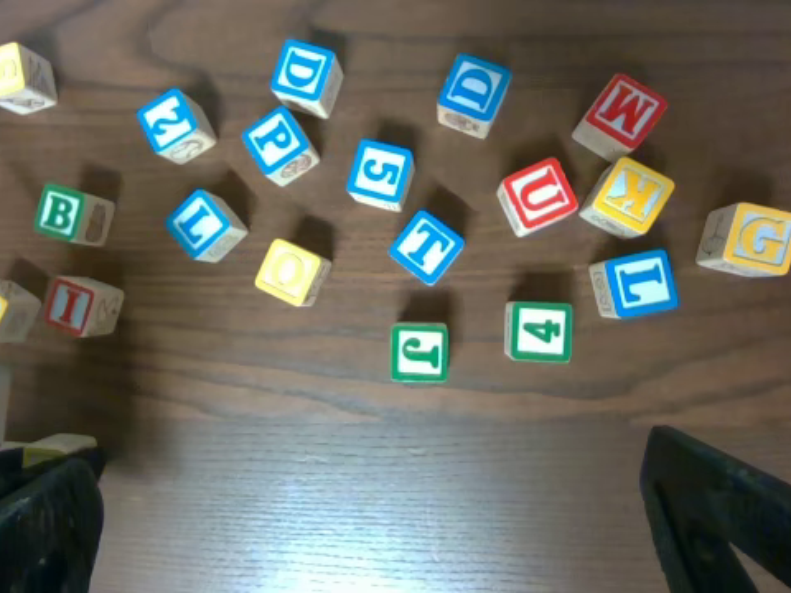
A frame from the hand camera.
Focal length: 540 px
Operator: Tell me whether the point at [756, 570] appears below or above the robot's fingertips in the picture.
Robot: below
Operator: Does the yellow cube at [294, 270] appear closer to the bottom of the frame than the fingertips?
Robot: no
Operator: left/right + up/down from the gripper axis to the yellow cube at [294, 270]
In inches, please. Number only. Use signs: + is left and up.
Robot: (1.3, -1.6)
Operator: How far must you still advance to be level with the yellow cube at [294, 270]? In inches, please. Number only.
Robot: 8.0
